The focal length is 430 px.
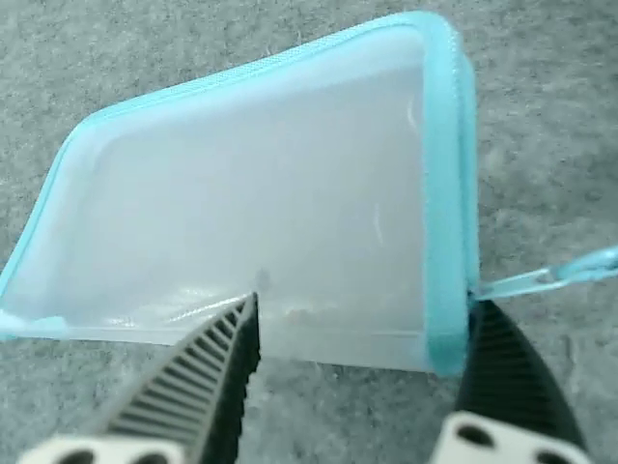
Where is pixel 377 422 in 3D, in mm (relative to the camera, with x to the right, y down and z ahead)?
(27, 74, 173)

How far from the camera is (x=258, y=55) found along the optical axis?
0.236 metres

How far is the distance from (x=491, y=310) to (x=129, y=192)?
18.9cm

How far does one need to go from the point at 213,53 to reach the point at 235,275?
128 millimetres

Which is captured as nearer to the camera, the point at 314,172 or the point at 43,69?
the point at 314,172

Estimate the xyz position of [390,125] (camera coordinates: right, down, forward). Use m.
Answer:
(0.037, -0.049, 0.195)

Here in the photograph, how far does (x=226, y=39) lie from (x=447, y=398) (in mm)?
213

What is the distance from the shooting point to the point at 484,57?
0.668 ft

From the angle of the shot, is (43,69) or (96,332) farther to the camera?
(43,69)

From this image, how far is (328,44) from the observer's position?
0.219 meters

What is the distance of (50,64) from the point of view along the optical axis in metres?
0.266

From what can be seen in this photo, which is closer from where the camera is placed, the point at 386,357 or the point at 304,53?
the point at 386,357

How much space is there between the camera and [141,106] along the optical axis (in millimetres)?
245

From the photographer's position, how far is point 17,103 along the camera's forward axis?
261mm

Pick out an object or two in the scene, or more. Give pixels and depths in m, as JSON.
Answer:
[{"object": "translucent blue-edged pouch", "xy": [262, 192], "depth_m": 0.212}]

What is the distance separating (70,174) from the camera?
0.243 meters

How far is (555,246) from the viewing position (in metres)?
0.177

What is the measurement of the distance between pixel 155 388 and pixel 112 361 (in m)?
0.131
